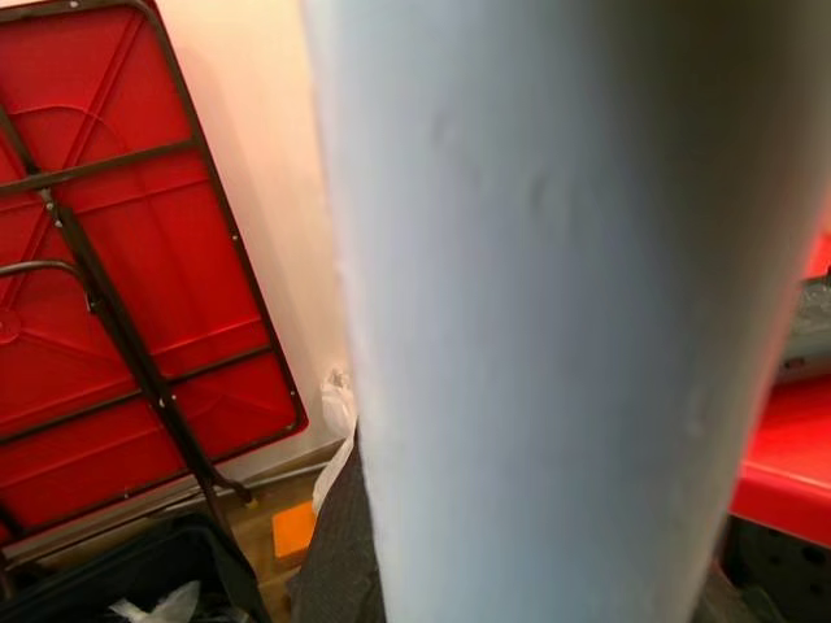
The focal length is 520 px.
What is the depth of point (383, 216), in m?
0.05
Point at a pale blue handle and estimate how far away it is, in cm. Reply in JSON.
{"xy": [520, 313], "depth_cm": 4.5}
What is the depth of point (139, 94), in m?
0.77
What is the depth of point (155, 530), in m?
0.78
